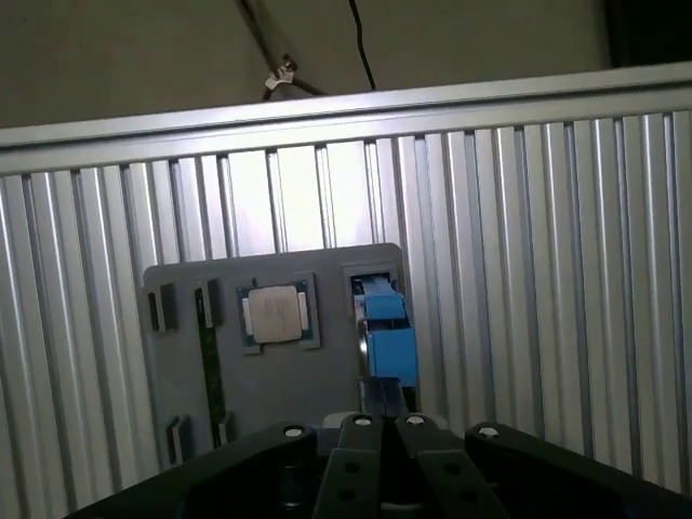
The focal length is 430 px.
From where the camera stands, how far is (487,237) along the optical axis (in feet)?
1.122

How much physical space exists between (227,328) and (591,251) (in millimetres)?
298

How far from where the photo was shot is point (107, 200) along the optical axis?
34.0 centimetres

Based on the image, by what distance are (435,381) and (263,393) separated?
0.457 ft

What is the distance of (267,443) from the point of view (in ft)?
0.331

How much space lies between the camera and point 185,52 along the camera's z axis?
105.4 cm

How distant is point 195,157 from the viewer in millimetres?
339

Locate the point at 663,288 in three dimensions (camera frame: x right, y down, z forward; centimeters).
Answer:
(25.8, 1.9, 34.5)

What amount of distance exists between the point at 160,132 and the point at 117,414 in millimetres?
234

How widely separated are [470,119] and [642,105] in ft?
0.455

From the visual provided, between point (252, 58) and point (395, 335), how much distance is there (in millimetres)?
1049

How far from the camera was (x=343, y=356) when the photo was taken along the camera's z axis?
13.32 inches

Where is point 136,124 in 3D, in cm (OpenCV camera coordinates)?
(-16.5, -11.0, 33.3)

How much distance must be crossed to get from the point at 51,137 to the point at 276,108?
0.592 ft

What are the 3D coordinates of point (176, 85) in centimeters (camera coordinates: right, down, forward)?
(-42.3, -44.6, 105.6)

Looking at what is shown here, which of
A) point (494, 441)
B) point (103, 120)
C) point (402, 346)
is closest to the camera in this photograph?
point (494, 441)

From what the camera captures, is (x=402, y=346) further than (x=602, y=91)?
No

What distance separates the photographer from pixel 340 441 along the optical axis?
0.344 ft

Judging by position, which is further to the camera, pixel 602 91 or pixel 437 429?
pixel 602 91

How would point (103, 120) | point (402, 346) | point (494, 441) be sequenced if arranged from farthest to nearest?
point (103, 120) → point (402, 346) → point (494, 441)

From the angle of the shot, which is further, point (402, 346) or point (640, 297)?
point (640, 297)

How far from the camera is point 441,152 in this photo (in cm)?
33.7

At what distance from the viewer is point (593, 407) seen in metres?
0.349
